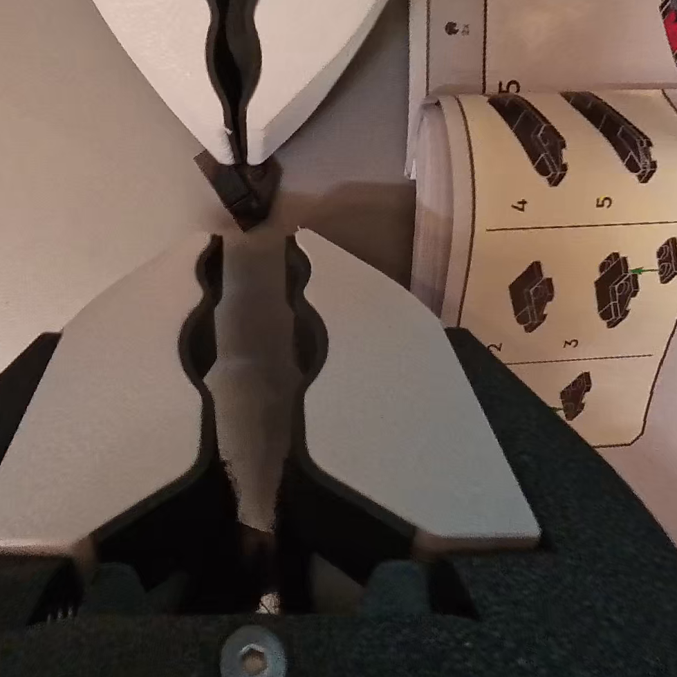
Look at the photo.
Prompt: Depth estimate for the open instruction booklet near 633,258, please. Report lengths in cm.
Response: 15.2

Prompt: So how far away from us is the spot at pixel 303,641 in this picture, in cm?
Response: 5.5

Prompt: the depth at the spot at pixel 3,248, in cm?
Response: 13.5

Prompt: Find the distance between the spot at pixel 3,248 and the open instruction booklet near 633,258. Report lengths in cm.
Response: 16.3

Prompt: distance camera the spot at pixel 210,538
Report lengths in cm.
Response: 16.5

Prompt: The spot at pixel 402,43: less than 30 centimetres from camera? (yes/no)
Response: yes

Prompt: Let me know whether the spot at pixel 464,211 is farther from the camera than 9.2 centimetres. (yes/no)
Response: yes

Prompt: How much extra depth does the spot at pixel 652,283 have over the spot at pixel 456,465, in cm?
Response: 8.0

